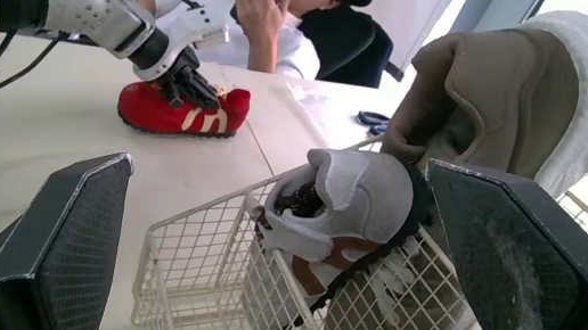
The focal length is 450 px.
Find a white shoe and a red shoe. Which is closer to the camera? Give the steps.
White shoe: pixel (339, 212), depth ≈ 23.7 cm
Red shoe: pixel (144, 109), depth ≈ 54.4 cm
Comparison: 23.7 < 54.4
Closer to the camera: white shoe
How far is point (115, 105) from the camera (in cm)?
61.0
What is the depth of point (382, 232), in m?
0.25
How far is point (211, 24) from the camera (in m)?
0.51
